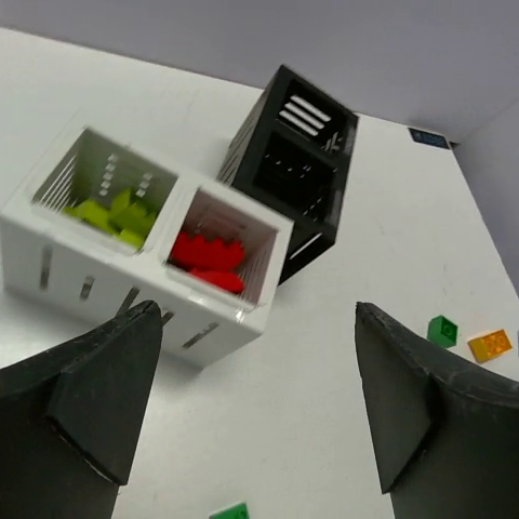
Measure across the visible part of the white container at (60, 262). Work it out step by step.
Actual size ≈ 18.6 cm
Opposite edges: (14, 193), (272, 296)
Size in pixels = √((272 − 14)² + (296 − 193)²) = 278 px
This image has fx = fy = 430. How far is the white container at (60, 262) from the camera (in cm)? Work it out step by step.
Depth = focal length × actual size ÷ size in pixels = 430 × 18.6 ÷ 278 = 28.8 cm
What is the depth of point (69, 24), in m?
0.478
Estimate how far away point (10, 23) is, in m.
0.461
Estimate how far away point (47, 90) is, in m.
0.457
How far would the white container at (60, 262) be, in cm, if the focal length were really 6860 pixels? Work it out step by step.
Depth = focal length × actual size ÷ size in pixels = 6860 × 18.6 ÷ 278 = 459.0 cm
